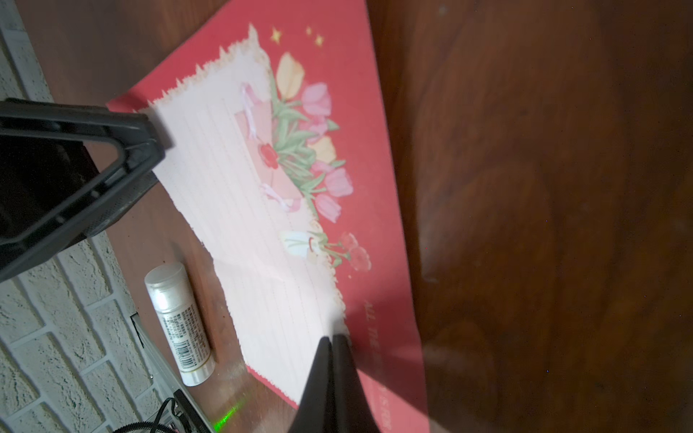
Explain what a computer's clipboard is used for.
It temporarily holds copied or cut data so that it can be pasted elsewhere.
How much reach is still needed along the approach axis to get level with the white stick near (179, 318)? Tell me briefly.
Roughly 6.9 centimetres.
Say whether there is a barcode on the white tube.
Yes, there is
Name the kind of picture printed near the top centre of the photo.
A bouquet of flowers
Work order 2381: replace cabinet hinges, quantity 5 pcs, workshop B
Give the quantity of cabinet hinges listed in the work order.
5 pcs
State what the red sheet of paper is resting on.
The red sheet is resting on a brown wooden surface.
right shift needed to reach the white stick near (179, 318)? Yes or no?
No.
